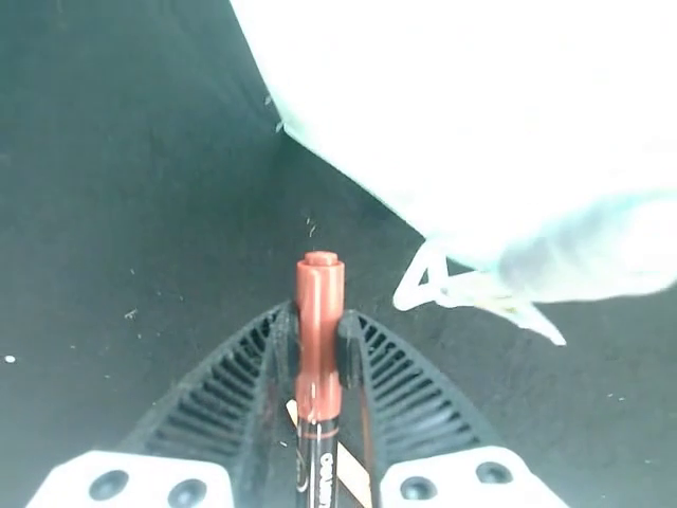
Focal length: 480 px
> Distance of the red-brown pen seen at (318, 319) from the lens? Use centimeters.
13.4 cm
> For point (471, 429) and point (336, 204), whose distance to the camera is larger?
Point (336, 204)
> Point (156, 227) vs point (307, 461), which is nearer the lens?
Point (307, 461)
> From where this photo was taken, how far away is point (468, 366)? Use centimeters.
25.5 cm
> How far is the red-brown pen seen at (318, 319) away from point (471, 429)? Use centimeters.
5.7 cm
